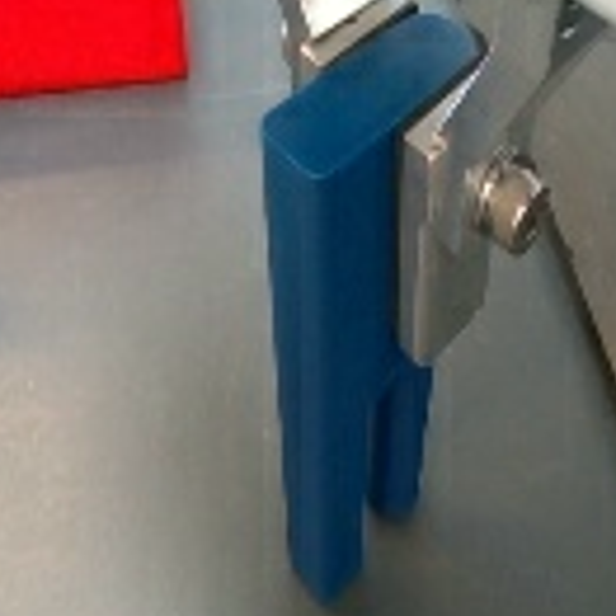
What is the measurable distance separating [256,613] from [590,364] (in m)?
0.12

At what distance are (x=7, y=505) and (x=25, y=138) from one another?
11.5 centimetres

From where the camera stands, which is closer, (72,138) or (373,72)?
(373,72)

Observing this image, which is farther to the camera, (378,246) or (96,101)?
(96,101)

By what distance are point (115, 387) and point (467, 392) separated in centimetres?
10.3

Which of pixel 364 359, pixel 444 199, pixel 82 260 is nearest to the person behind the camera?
pixel 444 199

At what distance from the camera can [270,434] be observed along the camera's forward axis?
0.678 ft

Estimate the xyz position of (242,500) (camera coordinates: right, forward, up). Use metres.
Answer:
(-0.017, 0.196, -0.039)

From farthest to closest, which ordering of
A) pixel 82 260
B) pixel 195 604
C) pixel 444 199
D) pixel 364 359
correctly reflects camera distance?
pixel 82 260, pixel 195 604, pixel 364 359, pixel 444 199

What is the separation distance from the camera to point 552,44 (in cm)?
9.7

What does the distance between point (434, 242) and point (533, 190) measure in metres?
0.02

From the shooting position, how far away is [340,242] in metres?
0.12

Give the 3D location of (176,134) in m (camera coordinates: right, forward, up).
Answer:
(-0.047, 0.274, 0.046)

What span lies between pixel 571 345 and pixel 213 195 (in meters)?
0.12

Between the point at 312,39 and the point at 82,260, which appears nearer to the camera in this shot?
the point at 312,39

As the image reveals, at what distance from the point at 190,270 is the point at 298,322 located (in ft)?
0.37

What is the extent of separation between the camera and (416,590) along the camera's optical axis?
0.18 metres

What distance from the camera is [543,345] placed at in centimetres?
22.3

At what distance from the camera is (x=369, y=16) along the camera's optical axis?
0.14m

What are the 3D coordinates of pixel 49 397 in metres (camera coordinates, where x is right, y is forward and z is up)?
(-0.073, 0.214, -0.020)

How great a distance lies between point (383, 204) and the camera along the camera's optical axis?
0.420 feet

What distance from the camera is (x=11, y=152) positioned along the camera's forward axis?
26.8 centimetres

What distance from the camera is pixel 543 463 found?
201mm
